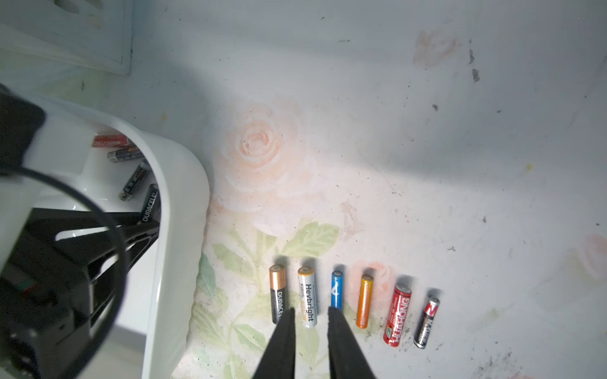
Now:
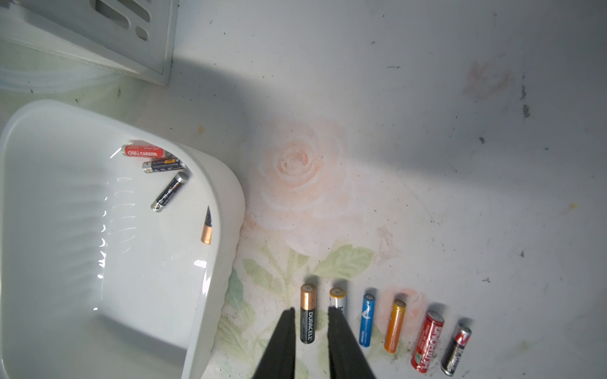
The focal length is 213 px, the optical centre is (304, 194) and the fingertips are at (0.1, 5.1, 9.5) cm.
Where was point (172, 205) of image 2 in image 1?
[139, 193]
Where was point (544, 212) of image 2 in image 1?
[502, 176]
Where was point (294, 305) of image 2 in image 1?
[266, 287]
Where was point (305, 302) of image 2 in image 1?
[273, 282]
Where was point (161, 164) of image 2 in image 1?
[125, 152]
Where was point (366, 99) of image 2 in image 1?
[320, 75]
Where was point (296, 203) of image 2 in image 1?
[260, 183]
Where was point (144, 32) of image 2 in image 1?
[98, 21]
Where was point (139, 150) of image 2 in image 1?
[104, 140]
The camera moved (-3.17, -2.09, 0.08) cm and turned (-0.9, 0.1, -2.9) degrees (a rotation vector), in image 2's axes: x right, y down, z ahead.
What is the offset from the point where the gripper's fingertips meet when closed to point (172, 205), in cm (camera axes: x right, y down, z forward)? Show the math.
Match in image 1: (139, 193)
Lens distortion: small
Without the rotation = (139, 193) rotated by (0.9, -0.1, 2.9) degrees = (139, 181)
Shift in x = 139 − 172 = -33 px
Pixels from centre = 139 − 304 = -165 px
Depth = (focal length × move right − pixels from centre × move ahead) / shift = (213 × (-3.17) − (-165) × 0.08) / (-33) = (-675.21 − (-13.2)) / (-33) = -662.01 / (-33) = 20.1 cm
Right of the camera = (x − centre x) × depth / focal length = (172 − 304) × 20.1 / 213 = -12.5 cm
Down from the camera = (y − centre y) × depth / focal length = (205 − 194) × 20.1 / 213 = 1.0 cm
Offset = (right, down, depth) − fingertips = (-12.5, 1.0, 20.1) − (0.1, 5.1, 9.5) = (-12.6, -4.1, 10.6) cm
Would closing now pinch that exact spot? no
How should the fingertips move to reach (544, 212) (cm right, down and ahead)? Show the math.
Match in image 1: (502, 176)
Lens distortion: small
Without the rotation = (502, 176) rotated by (0.9, -0.1, 2.9) degrees = (502, 183)
Shift in x = 502 − 544 = -42 px
Pixels from centre = 502 − 304 = 198 px
Depth = (focal length × move right − pixels from centre × move ahead) / shift = (213 × (-3.17) − 198 × 0.08) / (-42) = (-675.21 − 15.84) / (-42) = -691.05 / (-42) = 16.5 cm
Right of the camera = (x − centre x) × depth / focal length = (544 − 304) × 16.5 / 213 = 18.6 cm
Down from the camera = (y − centre y) × depth / focal length = (212 − 194) × 16.5 / 213 = 1.4 cm
Offset = (right, down, depth) − fingertips = (18.6, 1.4, 16.5) − (0.1, 5.1, 9.5) = (18.5, -3.7, 7.0) cm
Would closing now pinch that exact spot? no
